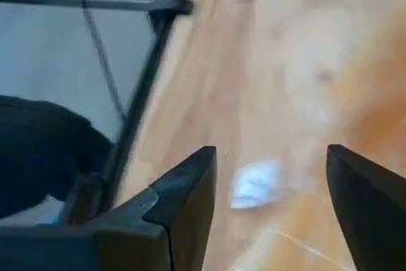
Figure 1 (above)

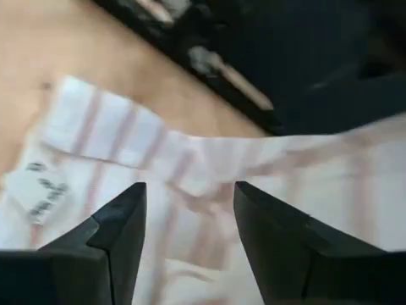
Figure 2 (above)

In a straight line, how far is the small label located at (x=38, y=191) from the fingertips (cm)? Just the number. 13.0
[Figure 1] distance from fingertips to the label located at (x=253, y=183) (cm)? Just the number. 17.0
